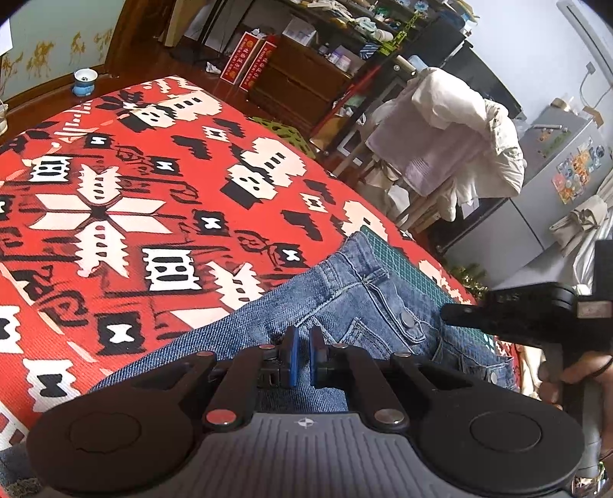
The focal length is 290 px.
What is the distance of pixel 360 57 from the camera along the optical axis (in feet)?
3.948

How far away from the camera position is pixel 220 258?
185 mm

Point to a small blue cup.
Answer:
(84, 82)

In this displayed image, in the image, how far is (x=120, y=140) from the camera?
185 millimetres

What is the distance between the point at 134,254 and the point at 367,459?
6.32 inches

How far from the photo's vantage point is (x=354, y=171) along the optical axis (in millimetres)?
1620

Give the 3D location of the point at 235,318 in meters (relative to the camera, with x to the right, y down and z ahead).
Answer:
(-0.039, 0.028, 0.151)

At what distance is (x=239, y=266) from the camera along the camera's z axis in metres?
0.190

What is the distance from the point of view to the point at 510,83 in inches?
47.92

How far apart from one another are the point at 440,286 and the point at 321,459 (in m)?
0.360

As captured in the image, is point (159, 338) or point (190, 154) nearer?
point (159, 338)

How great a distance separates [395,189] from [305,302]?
4.980 ft

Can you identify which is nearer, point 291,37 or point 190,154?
point 190,154

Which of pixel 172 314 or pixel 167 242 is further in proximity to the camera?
pixel 167 242

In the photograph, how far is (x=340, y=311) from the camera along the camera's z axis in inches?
7.94

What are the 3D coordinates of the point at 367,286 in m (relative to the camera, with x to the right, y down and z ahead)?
(0.052, 0.016, 0.237)

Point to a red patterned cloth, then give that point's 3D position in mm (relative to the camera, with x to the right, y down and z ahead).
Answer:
[115, 199], at (-129, -46, 158)

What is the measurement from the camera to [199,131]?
9.83 inches

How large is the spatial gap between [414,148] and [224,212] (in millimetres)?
829
